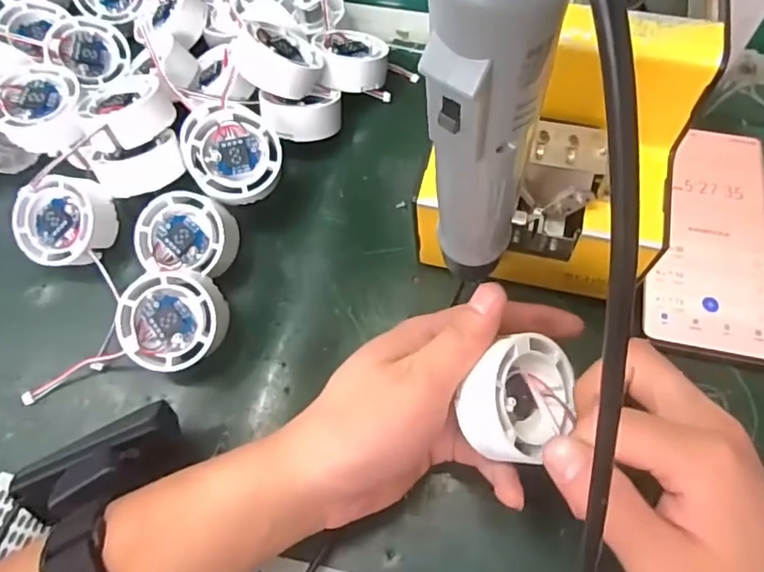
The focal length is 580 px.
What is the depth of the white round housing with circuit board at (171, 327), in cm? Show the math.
Edge pixels: (113, 321), (229, 321)
Real span ≈ 6.6 cm
Apparent span = 229 - 113 = 116 px
Depth = focal length × real span / apparent span = 580 × 6.6 / 116 = 33.0 cm
